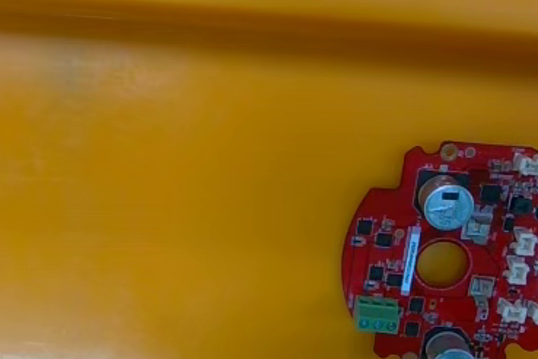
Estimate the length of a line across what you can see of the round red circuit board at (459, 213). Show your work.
True span ≈ 7.5 cm
Edges: (459, 143), (459, 334)
Apparent span = 334 − 143 = 191 px
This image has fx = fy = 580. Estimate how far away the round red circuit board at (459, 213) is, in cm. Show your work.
Depth = focal length × true span / apparent span = 580 × 7.5 / 191 = 22.8 cm
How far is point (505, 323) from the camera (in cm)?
21.9
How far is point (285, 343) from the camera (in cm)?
23.8
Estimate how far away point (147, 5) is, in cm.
13.8
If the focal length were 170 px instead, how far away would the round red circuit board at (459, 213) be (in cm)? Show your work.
Depth = focal length × true span / apparent span = 170 × 7.5 / 191 = 6.7 cm
